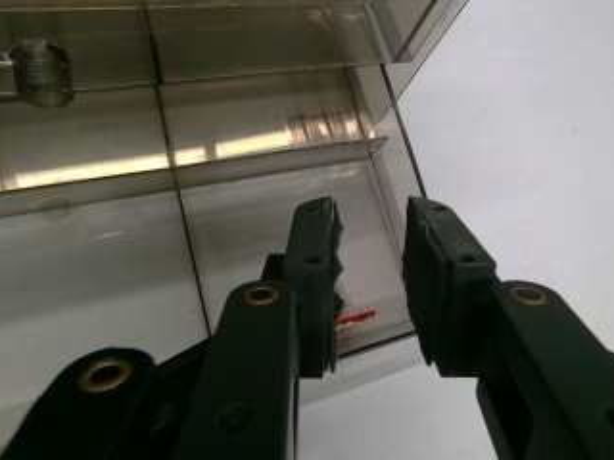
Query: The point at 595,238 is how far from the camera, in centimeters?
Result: Roughly 18 centimeters from the viewpoint.
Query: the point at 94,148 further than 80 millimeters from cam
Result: yep
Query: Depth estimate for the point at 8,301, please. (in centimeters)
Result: That's 13 centimeters.
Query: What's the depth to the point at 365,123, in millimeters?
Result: It's about 168 millimeters away.
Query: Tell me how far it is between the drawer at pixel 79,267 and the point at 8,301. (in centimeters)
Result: Estimated: 2 centimeters.
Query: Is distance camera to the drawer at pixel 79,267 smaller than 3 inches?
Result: nope
